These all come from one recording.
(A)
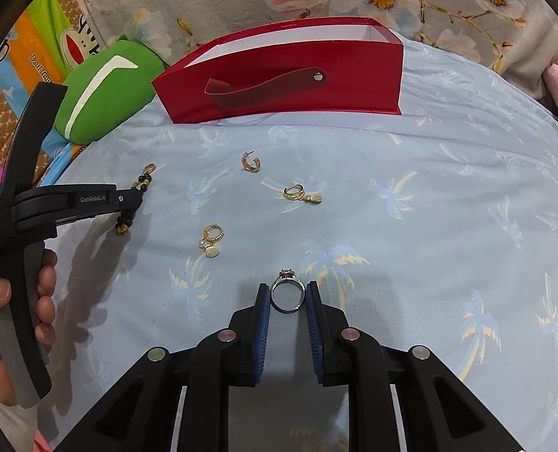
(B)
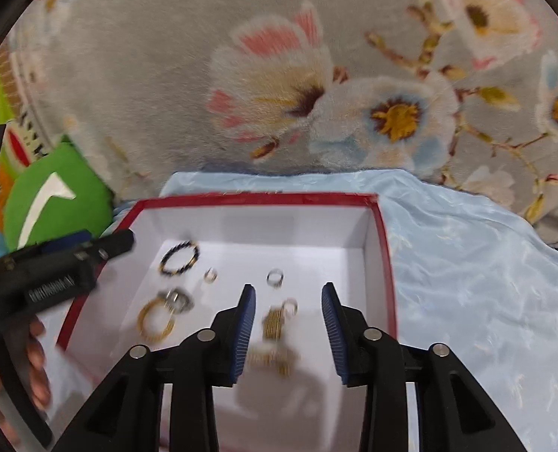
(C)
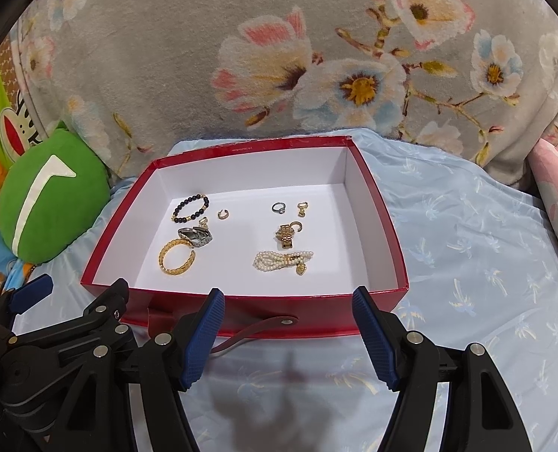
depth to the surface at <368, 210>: 25.9 cm
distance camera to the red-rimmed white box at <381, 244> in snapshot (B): 19.6 cm
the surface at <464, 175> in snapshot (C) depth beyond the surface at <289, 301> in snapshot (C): 18.9 cm
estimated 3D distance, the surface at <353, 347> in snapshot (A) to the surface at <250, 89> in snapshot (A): 24.6 cm
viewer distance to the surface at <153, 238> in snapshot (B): 33.7 cm
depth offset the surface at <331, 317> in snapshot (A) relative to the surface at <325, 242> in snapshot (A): -5.8 cm
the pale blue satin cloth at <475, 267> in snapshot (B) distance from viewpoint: 22.4 cm
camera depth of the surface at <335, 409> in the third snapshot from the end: 8.4 cm
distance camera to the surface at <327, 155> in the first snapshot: 19.5 cm
